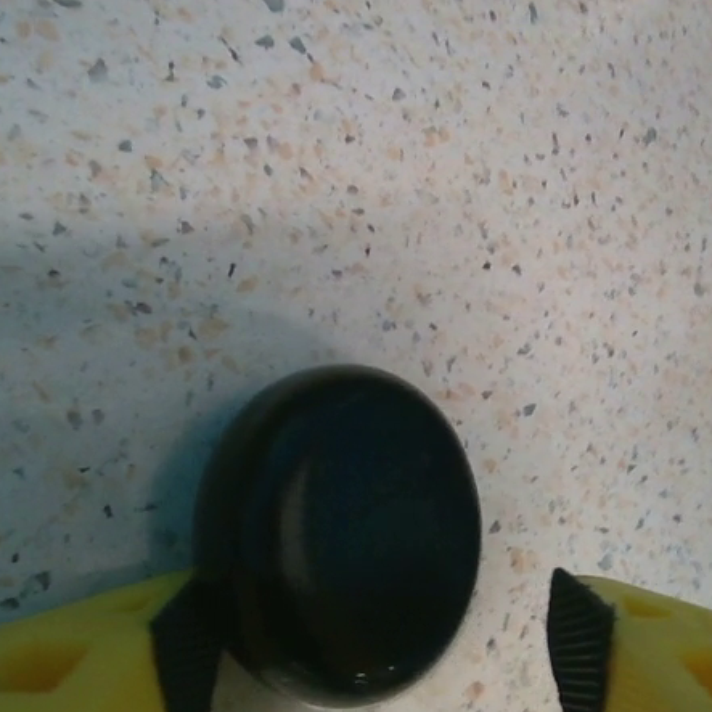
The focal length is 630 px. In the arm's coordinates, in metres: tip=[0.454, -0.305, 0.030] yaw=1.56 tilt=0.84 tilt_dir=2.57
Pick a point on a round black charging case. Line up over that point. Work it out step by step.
Round black charging case: pixel (344, 531)
Where the gripper would land: (382, 606)
Offset right in the image ~ -0.008 m
Offset up in the image ~ 0.012 m
Image right, in the arm's axes = (cos(yaw), sin(yaw)) = (cos(1.56), sin(1.56)) = (0.011, 1.000)
Image up, in the arm's axes = (-sin(yaw), cos(yaw)) = (-1.000, 0.011)
Move = offset right * image right + offset up * image up = -0.008 * (0.011, 1.000) + 0.012 * (-1.000, 0.011) = (-0.012, -0.008) m
Target = tip + move = (0.454, -0.305) + (-0.012, -0.008) = (0.442, -0.313) m
Length of the move = sqrt((-0.012)**2 + (-0.008)**2) = 0.014 m
Lined up before the move (within 0.02 m)? 0.014 < 0.02, so yes
